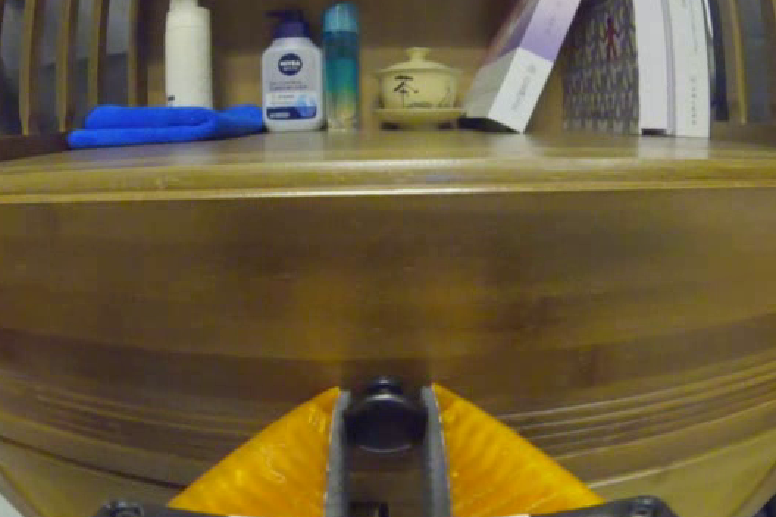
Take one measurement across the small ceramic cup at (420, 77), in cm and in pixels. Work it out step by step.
Real span ≈ 7.0 cm
Endpoints: (378, 77), (457, 77)
Apparent span = 457 - 378 = 79 px
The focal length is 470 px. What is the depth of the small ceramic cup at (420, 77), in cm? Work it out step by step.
Distance = focal length * real span / apparent span = 470 * 7.0 / 79 = 41.6 cm
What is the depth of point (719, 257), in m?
0.14
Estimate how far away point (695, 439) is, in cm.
14.8
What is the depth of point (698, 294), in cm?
13.8
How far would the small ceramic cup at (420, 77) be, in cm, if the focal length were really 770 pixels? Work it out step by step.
Distance = focal length * real span / apparent span = 770 * 7.0 / 79 = 68.2 cm
